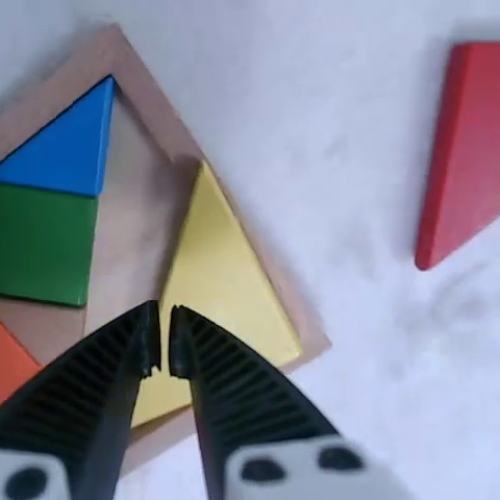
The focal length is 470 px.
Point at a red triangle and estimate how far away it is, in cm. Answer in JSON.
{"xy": [465, 146], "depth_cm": 14.0}
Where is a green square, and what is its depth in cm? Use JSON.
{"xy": [35, 243], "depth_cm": 14.4}
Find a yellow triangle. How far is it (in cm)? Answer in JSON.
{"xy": [220, 282], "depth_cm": 15.1}
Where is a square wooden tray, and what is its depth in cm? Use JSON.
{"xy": [143, 78], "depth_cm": 13.6}
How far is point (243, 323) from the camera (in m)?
0.16
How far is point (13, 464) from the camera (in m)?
0.07
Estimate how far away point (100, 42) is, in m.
0.13
